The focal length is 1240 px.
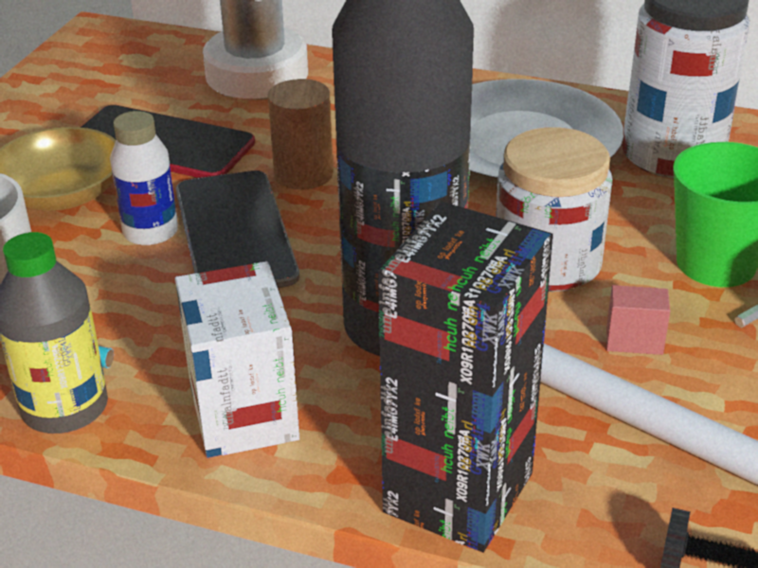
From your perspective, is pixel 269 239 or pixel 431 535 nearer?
pixel 431 535

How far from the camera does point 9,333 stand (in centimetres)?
77.1

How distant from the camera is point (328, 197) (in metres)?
1.037

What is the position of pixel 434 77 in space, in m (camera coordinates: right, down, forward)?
(0.033, -0.124, 0.742)

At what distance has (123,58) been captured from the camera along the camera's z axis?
1.243 metres

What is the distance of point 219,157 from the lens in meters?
1.074

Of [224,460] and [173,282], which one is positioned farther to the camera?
[173,282]

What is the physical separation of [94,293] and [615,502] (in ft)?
1.377

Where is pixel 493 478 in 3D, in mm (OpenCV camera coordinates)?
(65, 110, 703)

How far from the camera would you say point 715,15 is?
0.960 meters

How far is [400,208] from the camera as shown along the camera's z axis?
795mm

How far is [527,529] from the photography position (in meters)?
0.747

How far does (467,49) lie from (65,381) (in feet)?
1.078

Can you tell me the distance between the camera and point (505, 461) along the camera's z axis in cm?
71.6

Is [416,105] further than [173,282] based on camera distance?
No

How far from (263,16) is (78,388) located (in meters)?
0.470

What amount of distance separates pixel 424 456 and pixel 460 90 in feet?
0.740
